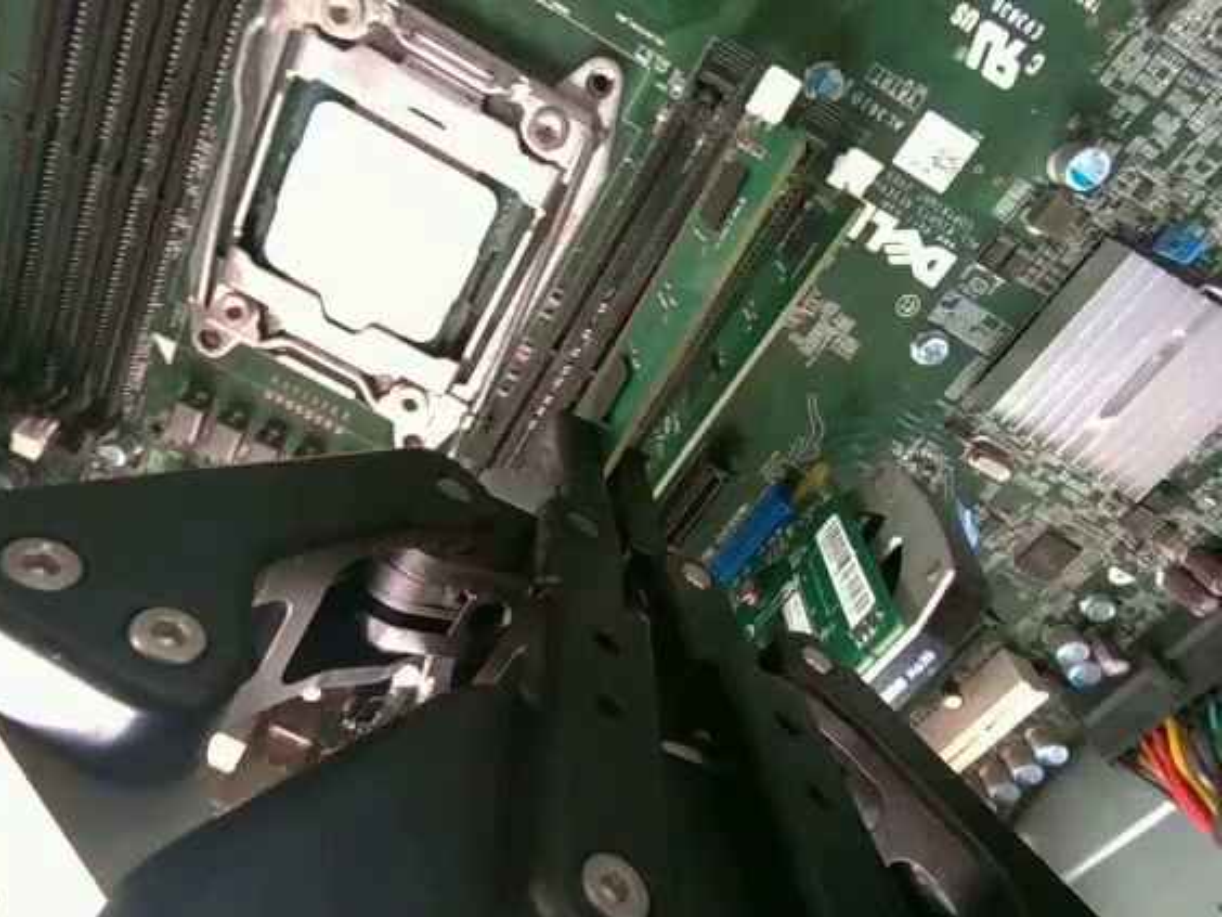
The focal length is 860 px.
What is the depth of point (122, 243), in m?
0.202
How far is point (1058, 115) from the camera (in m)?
0.169
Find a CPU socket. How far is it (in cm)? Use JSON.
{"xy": [406, 185], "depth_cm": 18.2}
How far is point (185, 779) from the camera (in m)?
0.075
